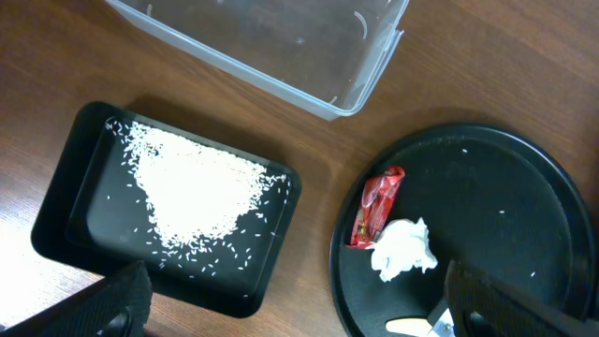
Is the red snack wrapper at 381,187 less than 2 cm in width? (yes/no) No.
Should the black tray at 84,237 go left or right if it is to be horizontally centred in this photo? Right.
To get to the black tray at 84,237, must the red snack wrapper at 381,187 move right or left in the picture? Left.
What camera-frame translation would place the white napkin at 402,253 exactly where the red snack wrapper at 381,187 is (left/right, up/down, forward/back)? 2.7 cm left, 8.0 cm up and 0.1 cm back.
